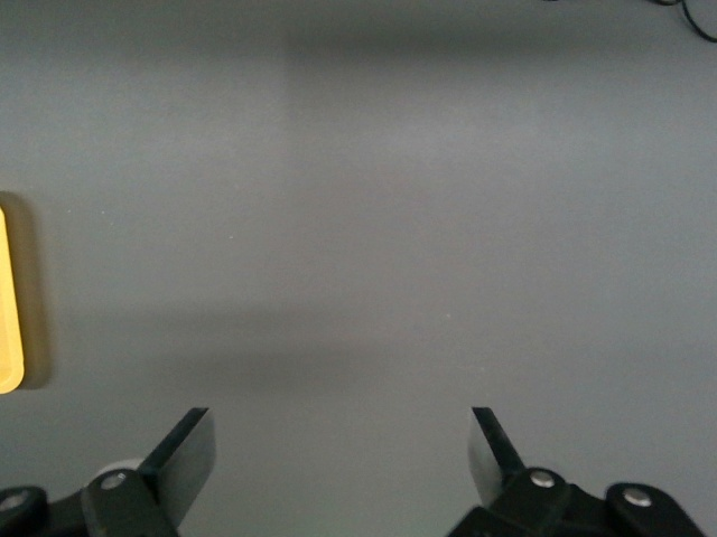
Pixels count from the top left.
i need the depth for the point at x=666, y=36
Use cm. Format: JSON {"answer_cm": 49.6}
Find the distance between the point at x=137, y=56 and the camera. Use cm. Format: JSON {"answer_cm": 50.9}
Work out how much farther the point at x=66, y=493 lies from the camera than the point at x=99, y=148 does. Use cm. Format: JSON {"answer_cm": 8.4}
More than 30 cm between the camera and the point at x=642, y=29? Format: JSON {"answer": true}
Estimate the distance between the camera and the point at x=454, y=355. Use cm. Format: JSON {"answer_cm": 56.7}
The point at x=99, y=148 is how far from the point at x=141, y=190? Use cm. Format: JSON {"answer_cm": 7.1}
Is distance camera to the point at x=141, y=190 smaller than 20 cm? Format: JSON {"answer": false}
